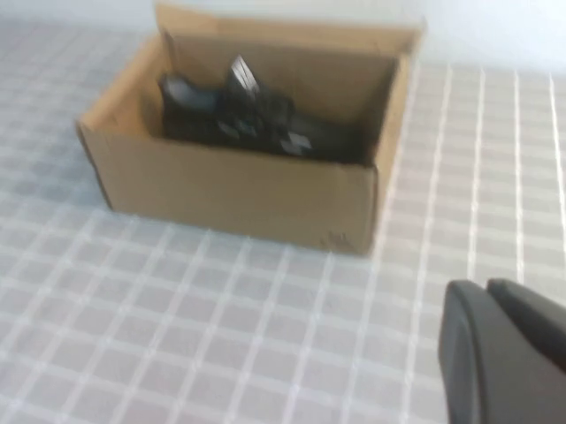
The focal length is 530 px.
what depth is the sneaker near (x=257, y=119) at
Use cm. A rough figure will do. The sneaker near (x=257, y=119) sits about 61 centimetres away.
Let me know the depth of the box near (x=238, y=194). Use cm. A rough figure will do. Estimated at 55 centimetres.
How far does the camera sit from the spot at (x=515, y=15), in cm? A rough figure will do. The camera is 76 centimetres from the spot at (x=515, y=15).
